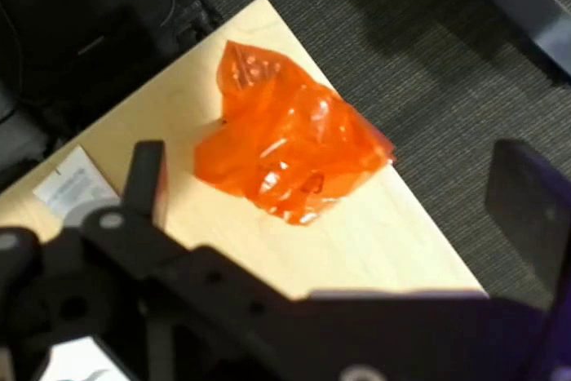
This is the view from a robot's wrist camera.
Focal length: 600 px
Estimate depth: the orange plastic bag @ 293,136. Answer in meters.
Roughly 0.416 meters
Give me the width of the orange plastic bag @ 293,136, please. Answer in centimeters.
Roughly 11.8 centimeters
